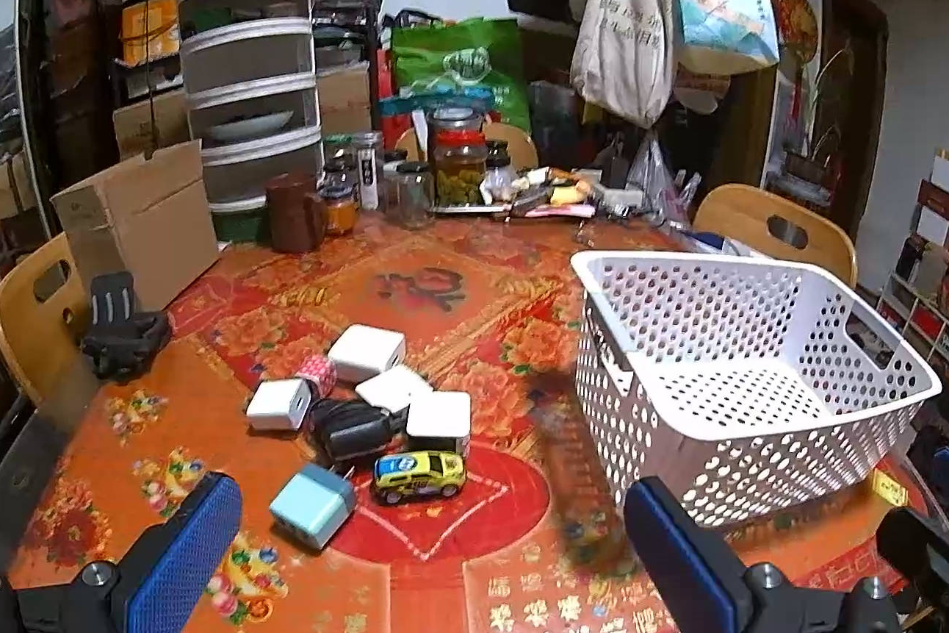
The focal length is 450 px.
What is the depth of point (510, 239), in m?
0.704
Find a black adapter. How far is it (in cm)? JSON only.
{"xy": [353, 431], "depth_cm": 31.2}
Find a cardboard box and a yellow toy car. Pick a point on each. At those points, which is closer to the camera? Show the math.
Cardboard box: at (140, 221), depth ≈ 47.7 cm
Yellow toy car: at (419, 474), depth ≈ 29.9 cm
Comparison: 29.9 < 47.7
Answer: yellow toy car
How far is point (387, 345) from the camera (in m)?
0.412
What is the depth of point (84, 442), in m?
0.344
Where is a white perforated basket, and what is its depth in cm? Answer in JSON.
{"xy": [747, 397], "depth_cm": 35.6}
